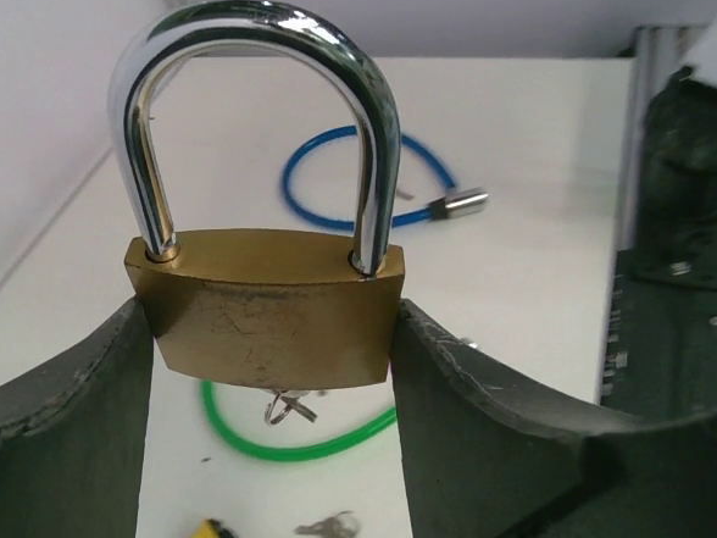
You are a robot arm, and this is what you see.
Is the steel shackle nearer the camera than the brass padlock, or is it the reverse? steel shackle
